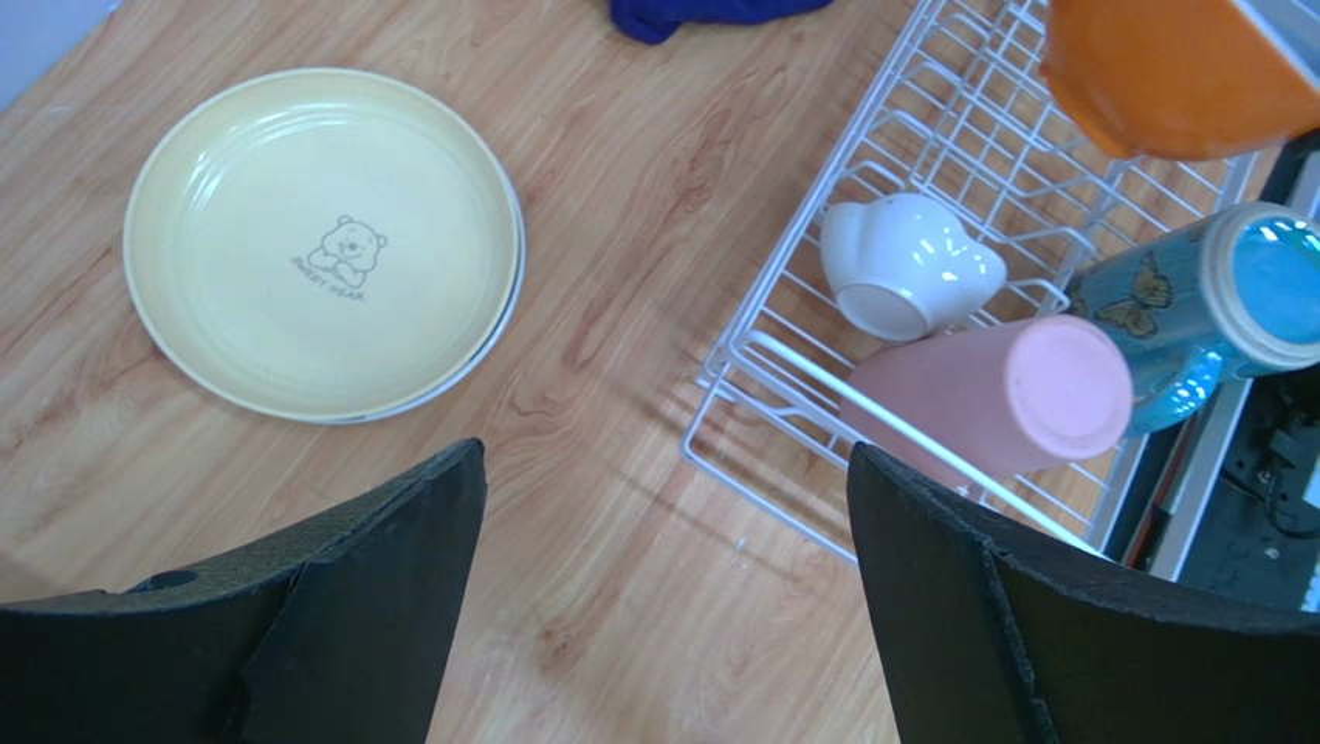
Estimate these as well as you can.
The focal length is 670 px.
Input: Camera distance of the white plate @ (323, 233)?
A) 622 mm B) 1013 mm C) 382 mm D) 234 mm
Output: C)
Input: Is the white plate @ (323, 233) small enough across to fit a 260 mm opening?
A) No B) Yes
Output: B)
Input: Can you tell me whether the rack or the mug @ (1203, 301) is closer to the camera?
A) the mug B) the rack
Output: A)
